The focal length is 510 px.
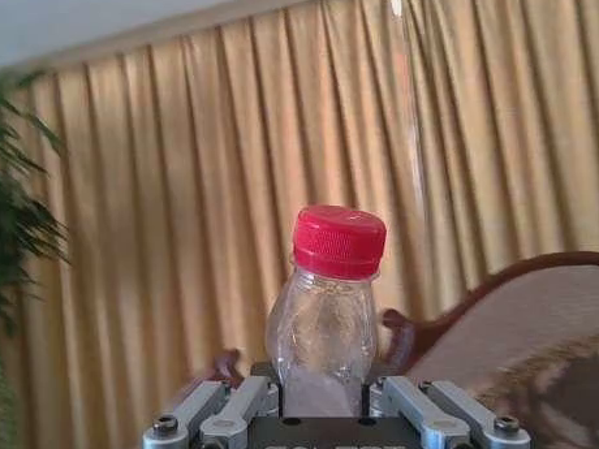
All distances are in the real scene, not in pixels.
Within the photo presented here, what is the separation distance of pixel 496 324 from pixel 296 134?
122.1 cm

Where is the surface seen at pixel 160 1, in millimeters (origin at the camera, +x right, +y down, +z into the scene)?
(-555, -890, 2080)

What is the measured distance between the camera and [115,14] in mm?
2114

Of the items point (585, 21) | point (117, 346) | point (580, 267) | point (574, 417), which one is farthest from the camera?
point (117, 346)

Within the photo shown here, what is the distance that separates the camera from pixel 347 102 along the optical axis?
7.415 feet

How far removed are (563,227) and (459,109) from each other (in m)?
0.63

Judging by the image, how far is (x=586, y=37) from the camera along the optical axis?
2.08m

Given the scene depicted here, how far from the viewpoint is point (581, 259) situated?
4.925 feet

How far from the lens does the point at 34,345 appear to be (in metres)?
2.53

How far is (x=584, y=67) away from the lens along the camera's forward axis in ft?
6.79

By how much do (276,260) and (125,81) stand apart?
46.77 inches

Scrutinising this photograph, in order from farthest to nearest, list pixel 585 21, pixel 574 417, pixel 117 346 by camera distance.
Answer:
pixel 117 346
pixel 585 21
pixel 574 417

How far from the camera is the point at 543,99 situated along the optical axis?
6.888 ft

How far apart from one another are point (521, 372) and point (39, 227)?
1.81 m

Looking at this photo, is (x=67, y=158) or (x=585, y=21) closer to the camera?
(x=585, y=21)

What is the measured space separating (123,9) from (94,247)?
111.0cm

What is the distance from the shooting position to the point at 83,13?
6.785 feet

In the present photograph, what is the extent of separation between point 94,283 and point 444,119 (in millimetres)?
1807

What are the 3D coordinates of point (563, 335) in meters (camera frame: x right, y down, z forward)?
(0.710, 0.299, 1.359)

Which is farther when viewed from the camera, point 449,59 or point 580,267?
point 449,59

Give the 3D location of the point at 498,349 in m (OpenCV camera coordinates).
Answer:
(0.571, 0.360, 1.449)

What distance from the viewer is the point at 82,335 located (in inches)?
97.59
